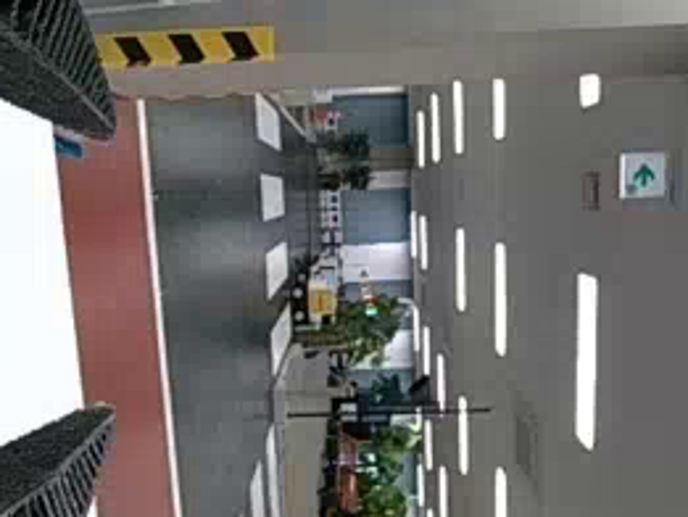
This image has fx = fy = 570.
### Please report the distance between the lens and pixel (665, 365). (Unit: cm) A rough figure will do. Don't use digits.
three hundred nine centimetres

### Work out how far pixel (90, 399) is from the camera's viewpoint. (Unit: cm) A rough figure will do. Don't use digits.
two hundred twenty-four centimetres

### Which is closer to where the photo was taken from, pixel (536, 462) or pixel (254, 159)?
pixel (536, 462)

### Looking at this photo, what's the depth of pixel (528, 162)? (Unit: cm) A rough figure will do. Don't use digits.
five hundred forty centimetres

